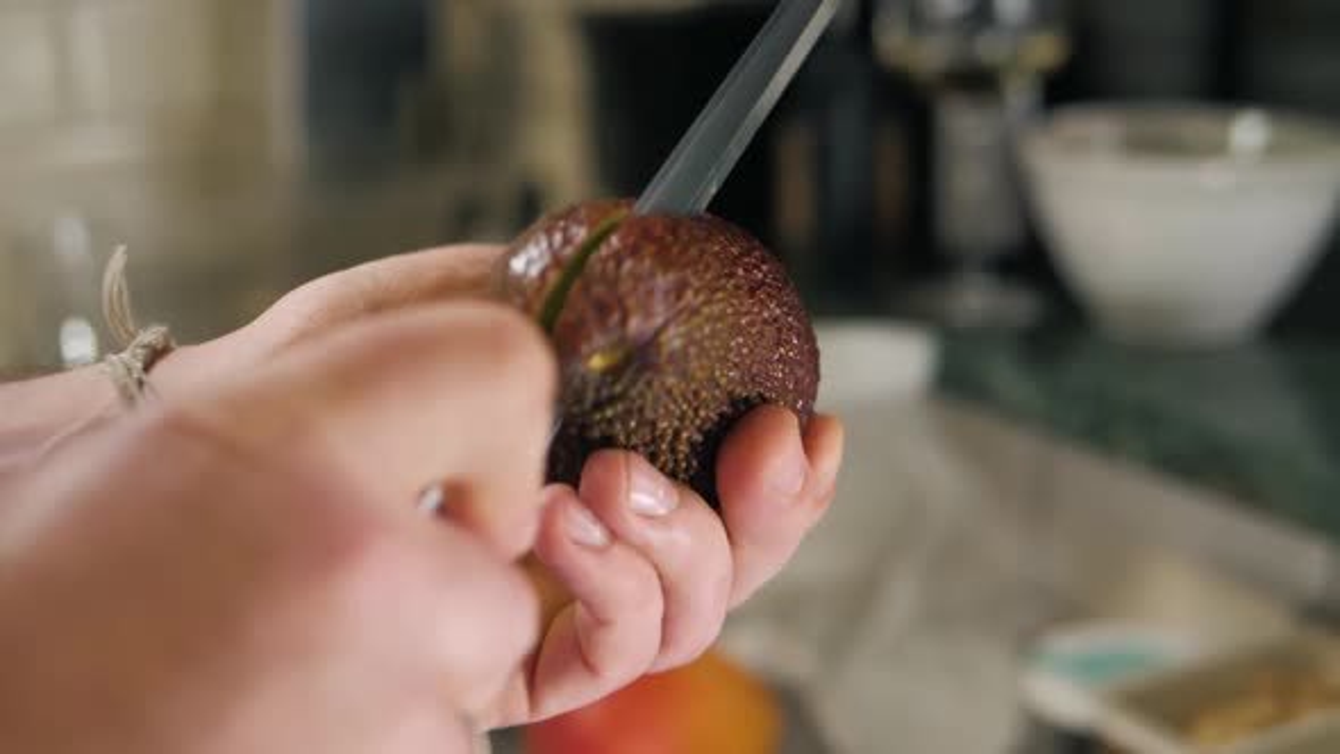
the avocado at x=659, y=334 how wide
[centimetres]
7.0cm
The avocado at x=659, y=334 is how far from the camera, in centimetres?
46.5cm
